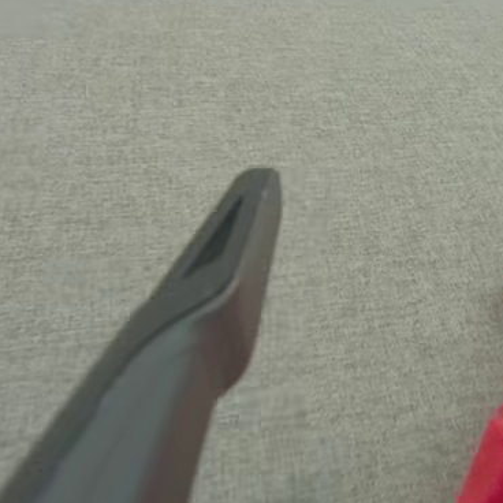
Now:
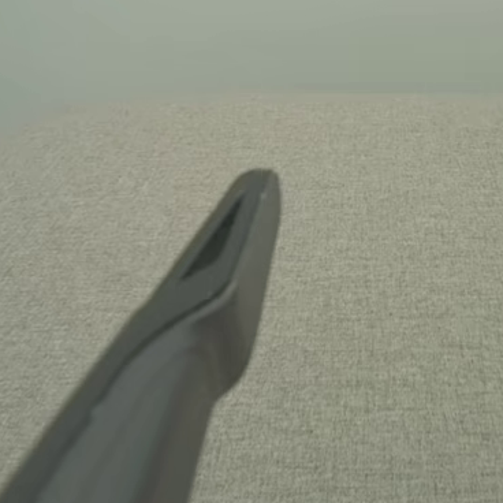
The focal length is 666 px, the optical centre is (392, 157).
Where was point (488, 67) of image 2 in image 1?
out of view
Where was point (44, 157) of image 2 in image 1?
out of view
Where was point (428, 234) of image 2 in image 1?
out of view
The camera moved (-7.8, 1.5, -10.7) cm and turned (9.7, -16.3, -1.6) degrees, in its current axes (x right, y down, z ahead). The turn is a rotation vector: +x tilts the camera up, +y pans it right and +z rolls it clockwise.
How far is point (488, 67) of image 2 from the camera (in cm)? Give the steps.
In image 1: out of view, so can't triangulate
Estimated depth ≈ 79.6 cm
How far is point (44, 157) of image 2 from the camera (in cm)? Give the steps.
In image 1: out of view, so can't triangulate
Estimated depth ≈ 41.8 cm
